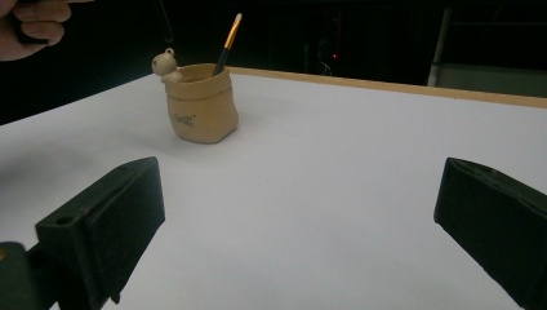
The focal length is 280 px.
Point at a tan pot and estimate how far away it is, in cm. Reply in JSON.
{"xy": [204, 118], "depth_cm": 31.6}
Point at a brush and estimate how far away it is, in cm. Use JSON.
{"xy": [219, 67], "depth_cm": 32.9}
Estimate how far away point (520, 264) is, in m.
0.066
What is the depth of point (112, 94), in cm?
53.4
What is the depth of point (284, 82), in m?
0.499
